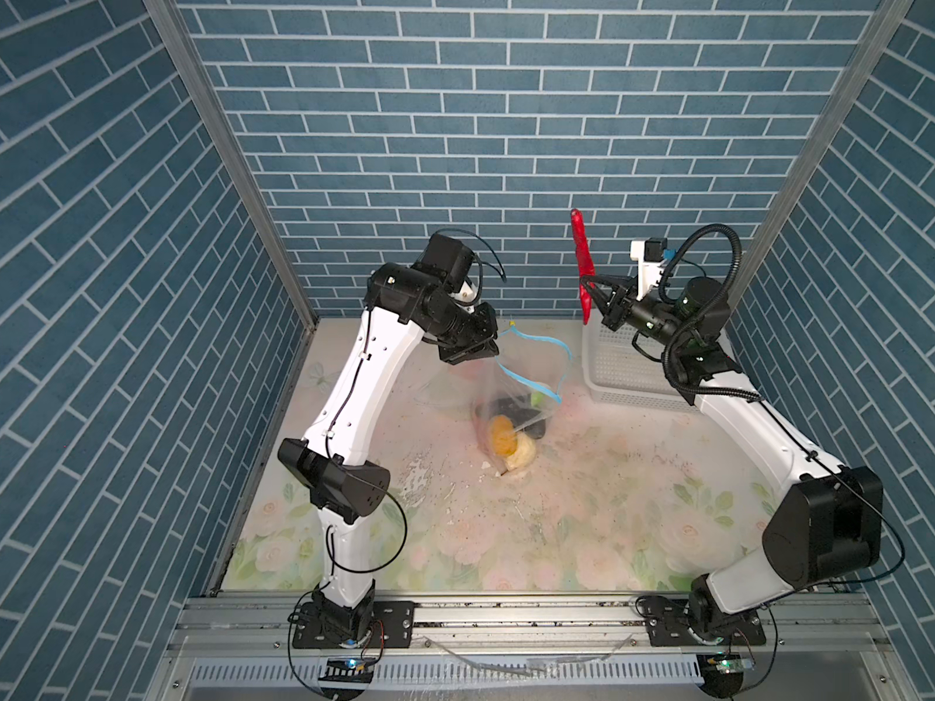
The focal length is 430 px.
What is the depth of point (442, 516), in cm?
88.1
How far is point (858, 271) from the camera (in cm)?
79.6
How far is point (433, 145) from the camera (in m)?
0.890
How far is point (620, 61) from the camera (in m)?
0.775
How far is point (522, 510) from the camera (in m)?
0.885
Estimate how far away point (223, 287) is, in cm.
88.5
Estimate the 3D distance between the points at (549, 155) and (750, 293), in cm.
66.2
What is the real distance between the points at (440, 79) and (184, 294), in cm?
60.5
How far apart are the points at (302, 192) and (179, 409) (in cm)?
52.4
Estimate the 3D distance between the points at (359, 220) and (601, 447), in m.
0.779
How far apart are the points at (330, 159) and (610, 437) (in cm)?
86.8
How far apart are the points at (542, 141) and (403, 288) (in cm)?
56.1
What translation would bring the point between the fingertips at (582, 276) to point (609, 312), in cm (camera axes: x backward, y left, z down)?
4.0, -3.6, 6.5
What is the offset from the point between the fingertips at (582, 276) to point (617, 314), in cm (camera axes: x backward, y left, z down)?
6.7, -4.1, 7.1
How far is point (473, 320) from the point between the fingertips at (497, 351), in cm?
11.2
